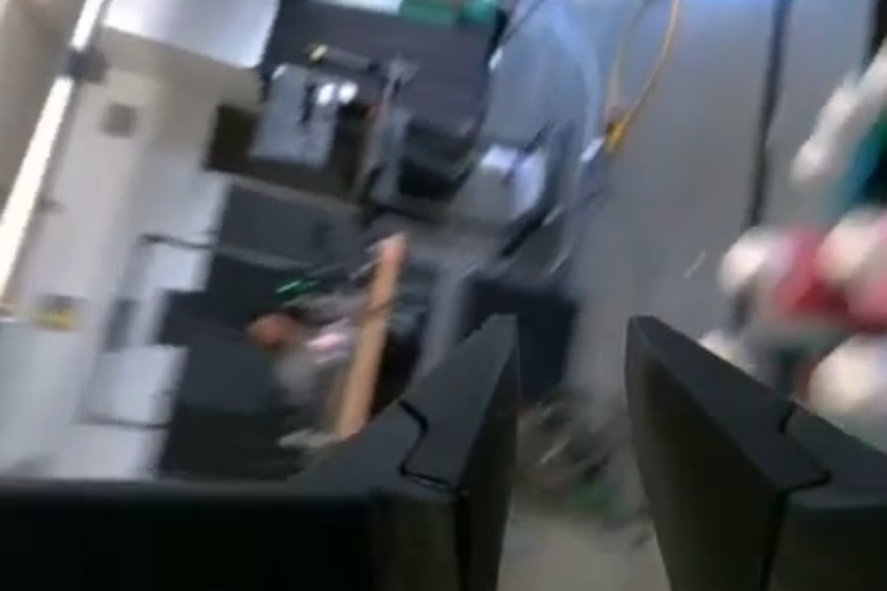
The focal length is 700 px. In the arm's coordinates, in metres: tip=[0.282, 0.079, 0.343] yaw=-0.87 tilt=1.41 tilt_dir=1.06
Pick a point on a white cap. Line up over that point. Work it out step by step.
White cap: at (860, 387)
Where the gripper would land: right of the picture
Gap right in the picture ≈ -0.087 m
Gap up in the picture ≈ 0.103 m
Picture right, in the arm's axes = (cos(yaw), sin(yaw)) = (cos(-0.87), sin(-0.87)) = (0.645, -0.764)
Picture up, in the arm's axes = (-sin(yaw), cos(yaw)) = (0.764, 0.645)
Move = gap right × picture right + gap up × picture up = -0.087 × (0.645, -0.764) + 0.103 × (0.764, 0.645) = (0.023, 0.133) m
New position = tip + move = (0.282, 0.079) + (0.023, 0.133) = (0.305, 0.212) m
Distance to move = √(0.023² + 0.133²) = 0.135 m
Lined up to begin with (within 0.02 m)? 0.135 ≥ 0.02, so no
